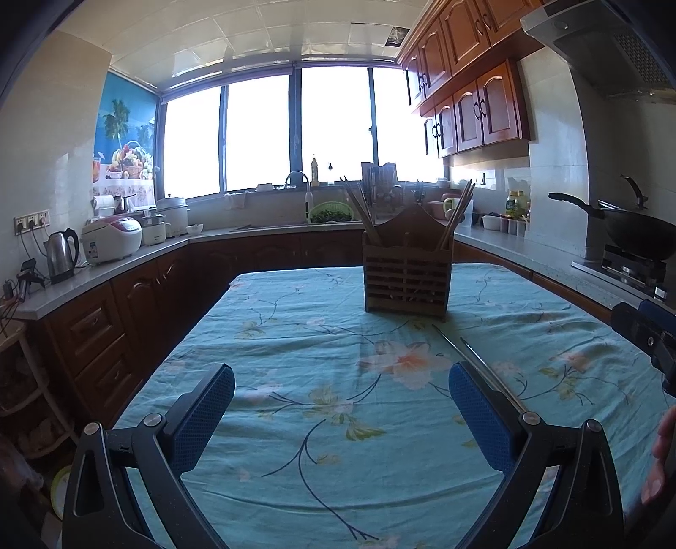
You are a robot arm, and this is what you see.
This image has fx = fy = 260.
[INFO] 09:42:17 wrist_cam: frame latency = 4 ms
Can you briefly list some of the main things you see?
Tablecloth, utensil holder, kettle, rice cooker, wok, cabinets, windows
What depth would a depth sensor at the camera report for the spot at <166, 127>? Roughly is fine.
1691 mm
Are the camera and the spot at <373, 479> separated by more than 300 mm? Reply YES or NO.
NO
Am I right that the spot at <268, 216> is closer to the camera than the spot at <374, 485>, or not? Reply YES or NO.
NO
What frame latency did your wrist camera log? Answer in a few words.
4 ms
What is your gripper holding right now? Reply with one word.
Nothing
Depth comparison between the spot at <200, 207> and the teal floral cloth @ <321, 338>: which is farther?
the spot at <200, 207>
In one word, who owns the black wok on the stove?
Unknown
